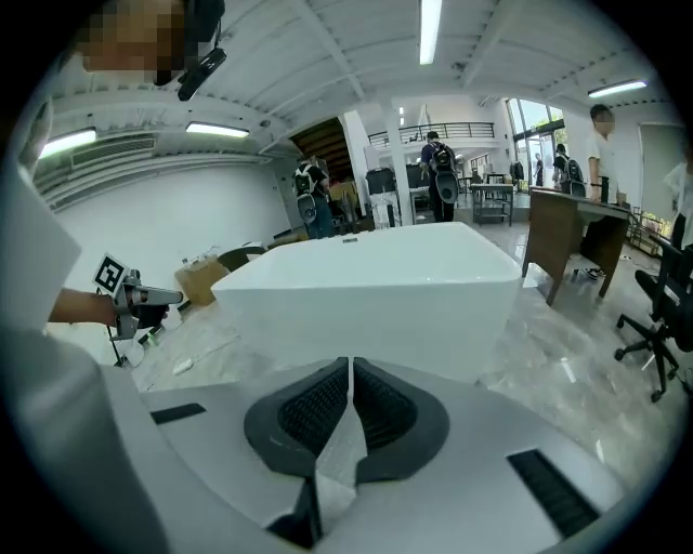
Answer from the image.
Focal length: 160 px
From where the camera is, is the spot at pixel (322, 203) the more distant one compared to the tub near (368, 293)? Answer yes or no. yes
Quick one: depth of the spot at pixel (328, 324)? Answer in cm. 59
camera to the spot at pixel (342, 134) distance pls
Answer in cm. 300
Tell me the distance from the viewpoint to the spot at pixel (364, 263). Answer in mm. 1000
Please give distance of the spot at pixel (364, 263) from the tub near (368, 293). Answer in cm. 56
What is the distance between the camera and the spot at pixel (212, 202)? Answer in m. 2.59
